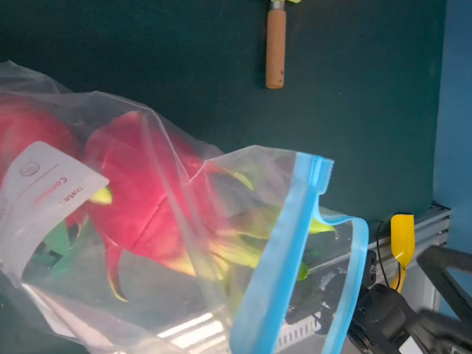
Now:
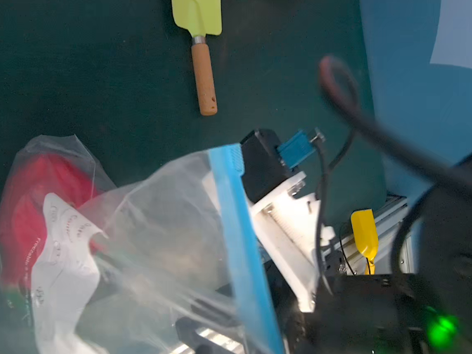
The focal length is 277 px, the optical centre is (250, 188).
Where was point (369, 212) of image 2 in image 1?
[410, 217]
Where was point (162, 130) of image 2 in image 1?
[224, 96]
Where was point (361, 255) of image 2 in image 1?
[394, 259]
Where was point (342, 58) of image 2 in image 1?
[418, 49]
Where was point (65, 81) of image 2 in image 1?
[139, 29]
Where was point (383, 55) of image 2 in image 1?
[460, 53]
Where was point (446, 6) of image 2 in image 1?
out of view
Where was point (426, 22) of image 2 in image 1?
out of view
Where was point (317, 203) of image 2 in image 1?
moved
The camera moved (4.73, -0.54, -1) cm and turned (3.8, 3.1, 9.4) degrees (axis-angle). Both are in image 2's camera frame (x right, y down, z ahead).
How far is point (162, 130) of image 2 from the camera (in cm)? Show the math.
In image 1: (224, 96)
Lens distortion: small, but non-square pixels can throw off triangulation
Depth by eye ≈ 35.5 cm
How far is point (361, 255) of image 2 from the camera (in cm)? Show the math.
In image 1: (394, 259)
Lens distortion: small, but non-square pixels can throw off triangulation
Depth by eye ≈ 54.2 cm
